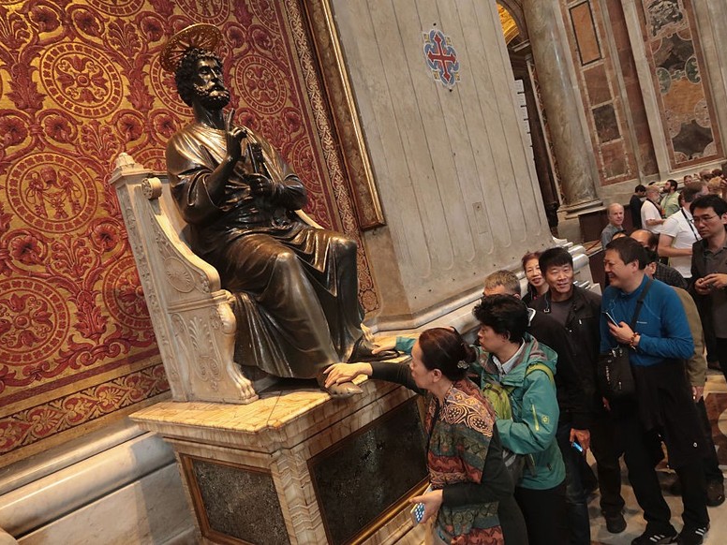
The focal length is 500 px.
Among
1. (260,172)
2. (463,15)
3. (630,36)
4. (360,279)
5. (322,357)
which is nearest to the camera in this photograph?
(322,357)

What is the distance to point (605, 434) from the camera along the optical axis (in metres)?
2.49

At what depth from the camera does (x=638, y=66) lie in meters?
9.27

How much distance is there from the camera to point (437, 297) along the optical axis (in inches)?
145

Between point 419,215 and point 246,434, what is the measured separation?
2.27m

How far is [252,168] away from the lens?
2.45m

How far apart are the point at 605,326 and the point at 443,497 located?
129cm

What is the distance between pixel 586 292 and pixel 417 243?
4.38ft

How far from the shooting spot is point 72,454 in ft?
7.96

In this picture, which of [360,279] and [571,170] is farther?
[571,170]

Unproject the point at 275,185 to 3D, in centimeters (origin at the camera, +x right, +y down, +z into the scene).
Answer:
(-42, -42, 244)

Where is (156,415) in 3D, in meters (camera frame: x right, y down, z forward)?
(-0.94, 0.65, 2.33)

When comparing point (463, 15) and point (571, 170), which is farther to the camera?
point (571, 170)

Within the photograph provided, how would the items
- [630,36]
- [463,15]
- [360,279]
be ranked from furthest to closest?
[630,36], [463,15], [360,279]

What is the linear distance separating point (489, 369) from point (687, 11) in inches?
396

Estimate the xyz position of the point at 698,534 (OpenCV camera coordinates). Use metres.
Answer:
(1.49, 1.16, 2.19)

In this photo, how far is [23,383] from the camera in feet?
8.13

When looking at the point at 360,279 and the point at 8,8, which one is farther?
the point at 360,279

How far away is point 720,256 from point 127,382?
3.33 meters

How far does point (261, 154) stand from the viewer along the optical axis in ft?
8.09

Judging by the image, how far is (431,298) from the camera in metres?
3.66

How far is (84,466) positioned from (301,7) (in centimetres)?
324

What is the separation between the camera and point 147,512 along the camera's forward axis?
8.31ft
